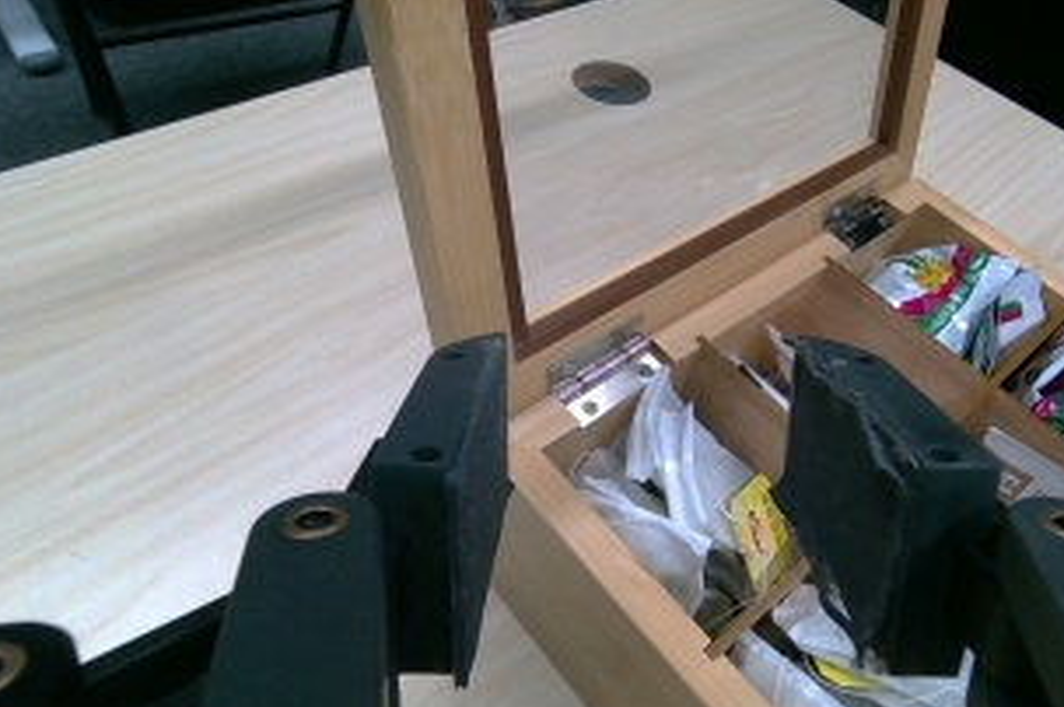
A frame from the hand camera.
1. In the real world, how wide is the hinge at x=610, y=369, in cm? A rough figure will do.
2 cm
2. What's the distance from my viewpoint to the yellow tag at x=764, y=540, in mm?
219 mm
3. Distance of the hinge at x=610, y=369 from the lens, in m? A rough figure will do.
0.23 m
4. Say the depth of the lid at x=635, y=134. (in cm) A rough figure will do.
22 cm
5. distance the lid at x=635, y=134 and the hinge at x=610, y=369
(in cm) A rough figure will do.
7 cm
